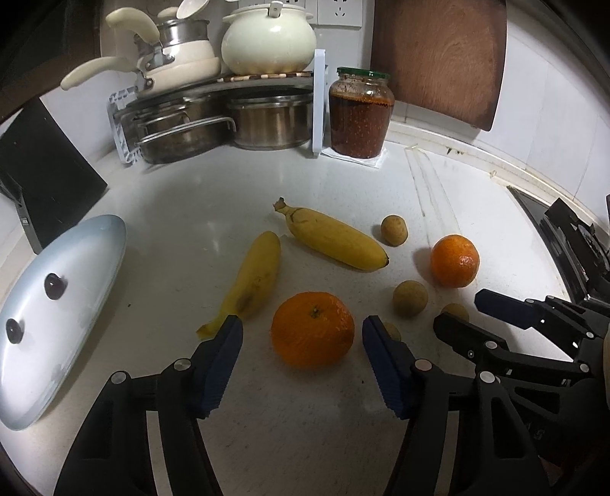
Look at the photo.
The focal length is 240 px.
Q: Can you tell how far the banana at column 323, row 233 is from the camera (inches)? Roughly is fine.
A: I'd estimate 7 inches.
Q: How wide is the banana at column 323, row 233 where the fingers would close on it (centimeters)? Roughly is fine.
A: It measures about 3 centimeters.
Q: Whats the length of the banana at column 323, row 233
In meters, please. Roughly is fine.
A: Probably 0.09 meters.
